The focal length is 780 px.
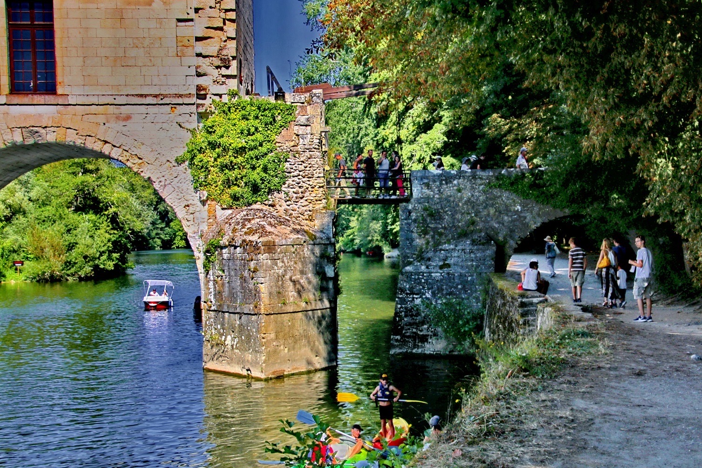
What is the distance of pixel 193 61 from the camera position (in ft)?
55.1

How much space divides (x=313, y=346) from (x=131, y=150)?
5829mm

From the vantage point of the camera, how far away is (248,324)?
16651 millimetres

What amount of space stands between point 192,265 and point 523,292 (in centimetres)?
3919

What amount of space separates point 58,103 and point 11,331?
34.4 ft

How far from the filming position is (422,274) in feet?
65.8

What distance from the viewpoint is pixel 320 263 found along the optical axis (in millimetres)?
17714

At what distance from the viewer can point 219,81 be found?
55.3 feet

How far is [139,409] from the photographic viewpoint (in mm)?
14803

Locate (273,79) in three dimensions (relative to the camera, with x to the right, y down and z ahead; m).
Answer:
(-2.06, -4.12, 20.74)

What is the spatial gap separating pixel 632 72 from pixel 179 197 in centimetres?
1008

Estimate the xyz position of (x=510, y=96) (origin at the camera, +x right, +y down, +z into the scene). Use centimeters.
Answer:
(466, -400, 2244)

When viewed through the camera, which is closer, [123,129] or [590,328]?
[590,328]

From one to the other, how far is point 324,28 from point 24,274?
22.7 m

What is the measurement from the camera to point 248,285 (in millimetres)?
16615

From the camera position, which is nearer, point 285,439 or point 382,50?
point 285,439

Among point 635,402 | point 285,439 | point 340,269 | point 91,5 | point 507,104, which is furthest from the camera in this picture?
point 340,269

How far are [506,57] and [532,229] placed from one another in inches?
173

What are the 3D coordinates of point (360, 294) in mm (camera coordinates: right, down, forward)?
(381, 2478, 32085)

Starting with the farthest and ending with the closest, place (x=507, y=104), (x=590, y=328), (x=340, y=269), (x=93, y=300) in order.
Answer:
(x=340, y=269) → (x=93, y=300) → (x=507, y=104) → (x=590, y=328)

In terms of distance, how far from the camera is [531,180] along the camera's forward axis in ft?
63.6

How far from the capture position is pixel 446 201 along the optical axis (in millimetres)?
20151

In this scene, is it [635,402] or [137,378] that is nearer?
[635,402]
